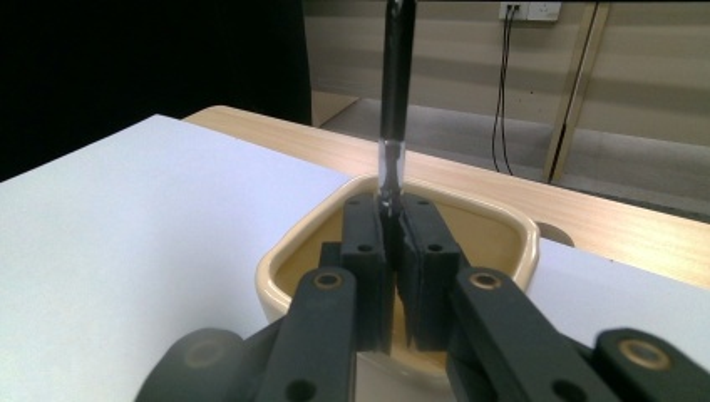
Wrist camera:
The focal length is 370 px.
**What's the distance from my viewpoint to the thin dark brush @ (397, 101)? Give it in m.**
0.087 meters

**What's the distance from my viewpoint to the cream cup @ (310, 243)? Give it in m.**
0.140 meters

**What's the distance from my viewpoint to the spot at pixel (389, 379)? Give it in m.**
0.078 meters

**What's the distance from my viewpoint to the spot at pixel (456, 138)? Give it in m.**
1.516 meters

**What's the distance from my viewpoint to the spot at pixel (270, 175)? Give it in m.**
0.378 meters

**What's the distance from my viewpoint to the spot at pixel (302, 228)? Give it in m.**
0.140 meters

